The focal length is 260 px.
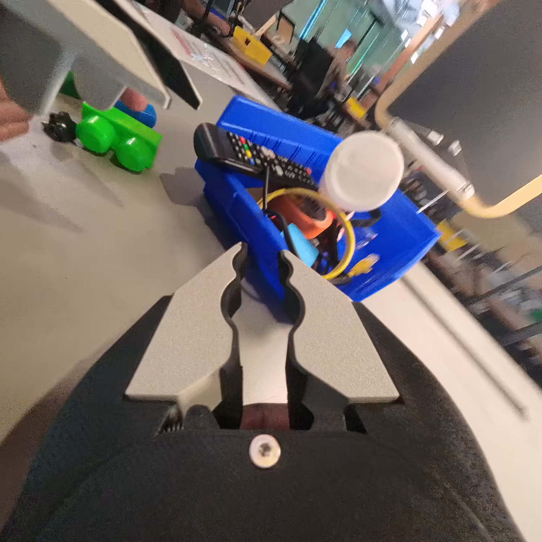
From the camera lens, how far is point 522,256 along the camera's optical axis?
1.657m

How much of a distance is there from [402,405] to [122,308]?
166 millimetres

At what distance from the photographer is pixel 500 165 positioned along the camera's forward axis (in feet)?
1.512

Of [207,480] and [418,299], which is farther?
[418,299]

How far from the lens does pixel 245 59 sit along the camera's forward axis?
2.035m

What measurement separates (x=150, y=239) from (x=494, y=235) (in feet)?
6.467

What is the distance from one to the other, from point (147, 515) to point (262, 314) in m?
0.193

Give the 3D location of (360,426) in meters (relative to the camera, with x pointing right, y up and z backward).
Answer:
(0.021, -0.036, -0.060)

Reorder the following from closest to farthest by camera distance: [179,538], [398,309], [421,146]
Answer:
[179,538]
[398,309]
[421,146]

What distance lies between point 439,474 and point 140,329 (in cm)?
8.3

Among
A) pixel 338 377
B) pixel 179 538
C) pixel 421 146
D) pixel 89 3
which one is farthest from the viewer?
pixel 421 146

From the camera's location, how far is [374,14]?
194.97 inches

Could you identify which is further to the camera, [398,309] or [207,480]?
[398,309]

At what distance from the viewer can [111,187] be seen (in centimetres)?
22.1

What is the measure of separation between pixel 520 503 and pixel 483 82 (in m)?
0.628

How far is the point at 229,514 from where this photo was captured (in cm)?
4.2

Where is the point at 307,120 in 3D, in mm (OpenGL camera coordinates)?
(570, 2393, -4145)

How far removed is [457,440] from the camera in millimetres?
57

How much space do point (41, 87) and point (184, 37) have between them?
710 mm

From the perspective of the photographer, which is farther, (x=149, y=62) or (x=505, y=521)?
(x=149, y=62)

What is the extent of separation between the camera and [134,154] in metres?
0.231

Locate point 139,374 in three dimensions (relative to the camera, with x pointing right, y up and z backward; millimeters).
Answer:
(-35, -27, -66)

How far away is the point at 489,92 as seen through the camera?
47.1 centimetres
